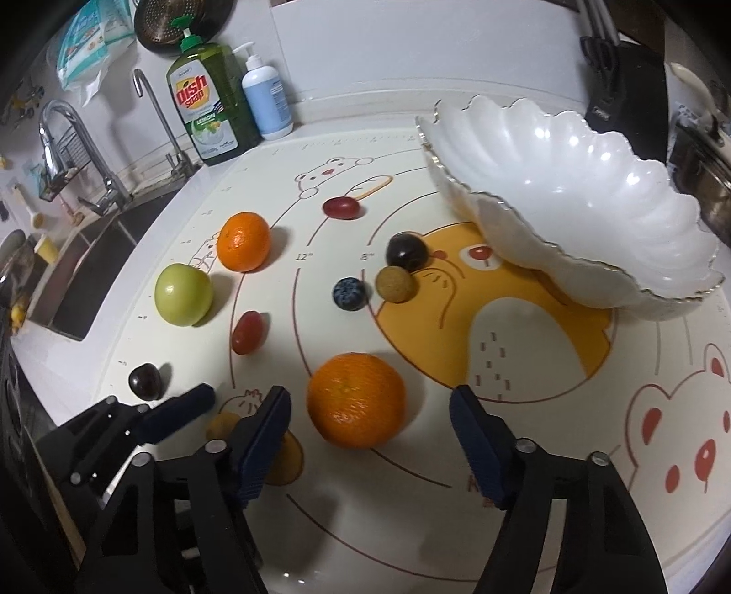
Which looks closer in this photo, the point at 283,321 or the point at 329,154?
the point at 283,321

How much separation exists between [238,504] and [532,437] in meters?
0.137

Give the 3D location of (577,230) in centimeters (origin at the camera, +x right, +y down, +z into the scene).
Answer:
(17.6, -7.1, 18.4)

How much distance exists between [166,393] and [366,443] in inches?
6.22

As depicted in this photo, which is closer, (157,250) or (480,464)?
(480,464)

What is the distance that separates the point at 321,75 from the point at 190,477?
533 millimetres

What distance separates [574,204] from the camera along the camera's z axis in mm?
202

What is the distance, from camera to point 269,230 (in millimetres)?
202

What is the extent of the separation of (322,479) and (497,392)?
103 millimetres

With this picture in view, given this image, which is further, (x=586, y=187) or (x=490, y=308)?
(x=586, y=187)

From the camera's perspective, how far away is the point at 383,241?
21.0 centimetres

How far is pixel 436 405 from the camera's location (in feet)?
0.459

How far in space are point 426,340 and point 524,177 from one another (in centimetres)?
21.1

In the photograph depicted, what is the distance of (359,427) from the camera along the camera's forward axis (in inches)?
4.36

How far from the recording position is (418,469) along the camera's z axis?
12.3 centimetres

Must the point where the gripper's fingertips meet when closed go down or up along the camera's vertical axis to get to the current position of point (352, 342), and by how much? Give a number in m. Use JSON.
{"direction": "up", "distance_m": 0.020}

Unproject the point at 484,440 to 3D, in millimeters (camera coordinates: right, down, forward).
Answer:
(36, 40, 77)

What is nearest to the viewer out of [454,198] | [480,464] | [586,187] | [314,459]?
[480,464]

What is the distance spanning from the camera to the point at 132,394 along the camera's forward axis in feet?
0.547

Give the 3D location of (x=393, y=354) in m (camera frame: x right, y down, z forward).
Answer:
(0.014, 0.023, 0.159)

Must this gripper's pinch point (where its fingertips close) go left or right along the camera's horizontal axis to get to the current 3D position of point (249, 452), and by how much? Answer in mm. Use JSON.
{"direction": "left", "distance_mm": 39}

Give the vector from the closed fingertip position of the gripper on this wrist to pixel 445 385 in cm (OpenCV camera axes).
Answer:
(4.0, 0.2, 1.6)

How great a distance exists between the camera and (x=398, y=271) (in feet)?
0.546

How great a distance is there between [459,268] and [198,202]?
1.136 ft

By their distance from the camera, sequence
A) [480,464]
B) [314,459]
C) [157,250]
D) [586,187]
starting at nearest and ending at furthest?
1. [480,464]
2. [314,459]
3. [586,187]
4. [157,250]

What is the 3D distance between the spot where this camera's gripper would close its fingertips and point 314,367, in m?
0.047

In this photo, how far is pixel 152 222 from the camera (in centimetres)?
35.3
